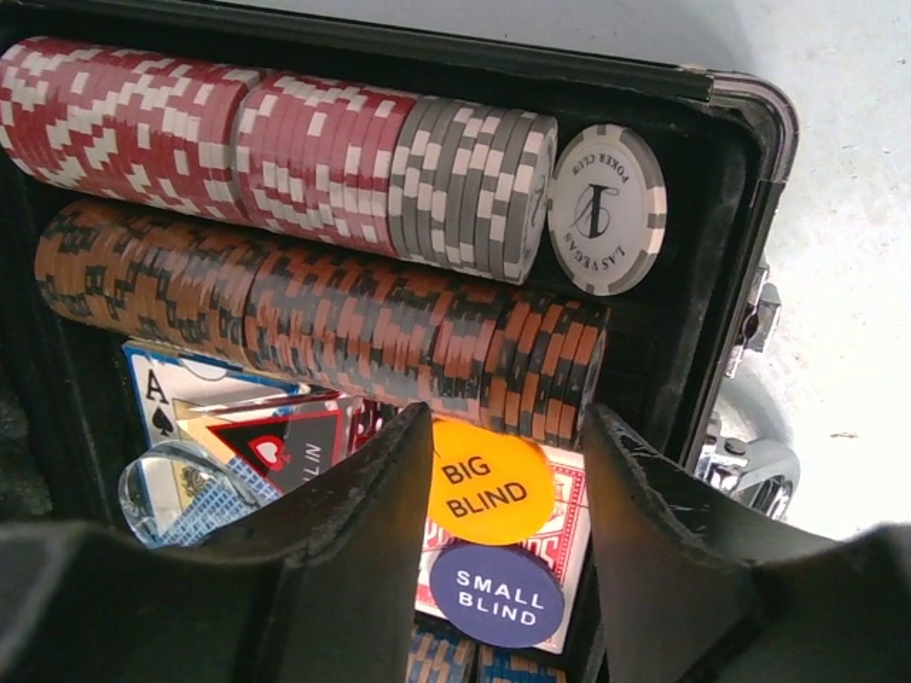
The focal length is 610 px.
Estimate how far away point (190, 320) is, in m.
0.165
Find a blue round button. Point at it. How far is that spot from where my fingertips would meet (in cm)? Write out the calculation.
Where the fingertips would meet: at (506, 417), depth ≈ 14.9 cm
Blue round button: at (494, 586), depth ≈ 20.6 cm
Ahead = object depth - fingertip depth = 20.6 - 14.9 = 5.7 cm
Right of the fingertips ≈ -0.5 cm
Down from the fingertips ≈ 6.4 cm
Distance = sqrt(ahead^2 + right^2 + down^2) = sqrt(5.7^2 + (-0.5)^2 + 6.4^2) = 8.6 cm
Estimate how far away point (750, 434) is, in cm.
18.7
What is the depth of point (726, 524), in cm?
7.5
